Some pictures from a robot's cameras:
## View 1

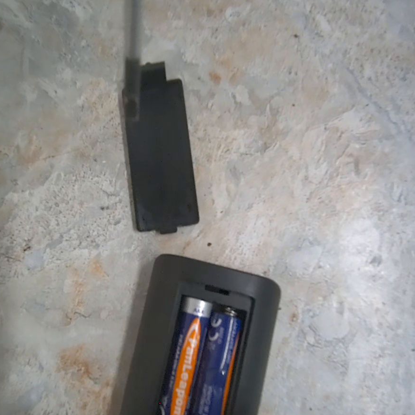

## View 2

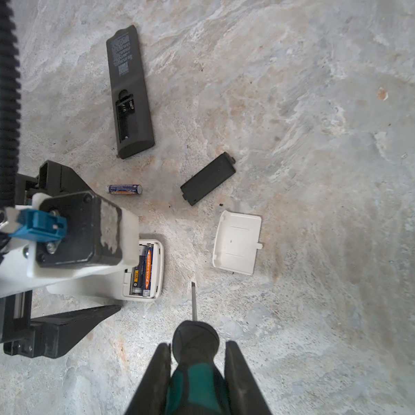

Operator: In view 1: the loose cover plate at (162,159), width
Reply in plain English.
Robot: 2.5cm
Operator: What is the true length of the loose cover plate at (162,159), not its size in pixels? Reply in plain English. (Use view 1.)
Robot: 6.5cm.
